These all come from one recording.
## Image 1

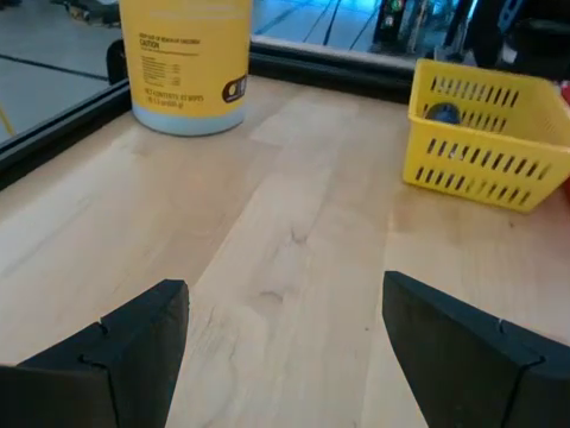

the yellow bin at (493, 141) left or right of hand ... right
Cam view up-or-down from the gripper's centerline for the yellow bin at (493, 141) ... up
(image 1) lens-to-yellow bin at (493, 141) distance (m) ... 0.249
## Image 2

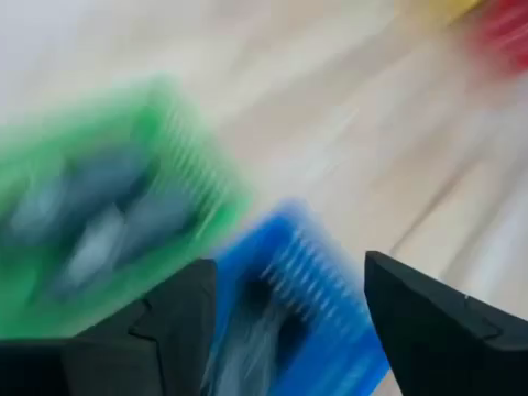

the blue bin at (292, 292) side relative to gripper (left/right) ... right
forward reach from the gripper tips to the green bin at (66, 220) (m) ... 0.114
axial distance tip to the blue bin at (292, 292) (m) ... 0.093
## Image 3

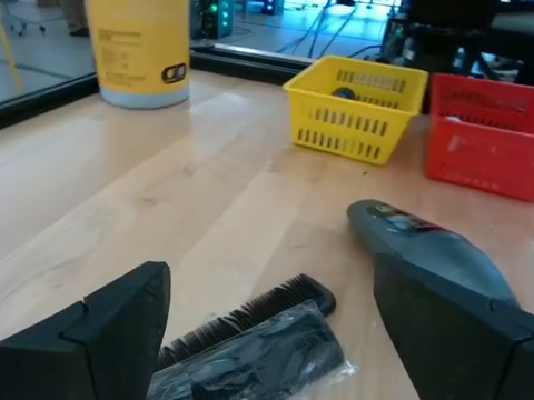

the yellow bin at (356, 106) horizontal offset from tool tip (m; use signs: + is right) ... 0.089
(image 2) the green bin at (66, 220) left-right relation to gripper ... left
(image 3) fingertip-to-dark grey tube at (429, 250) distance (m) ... 0.109
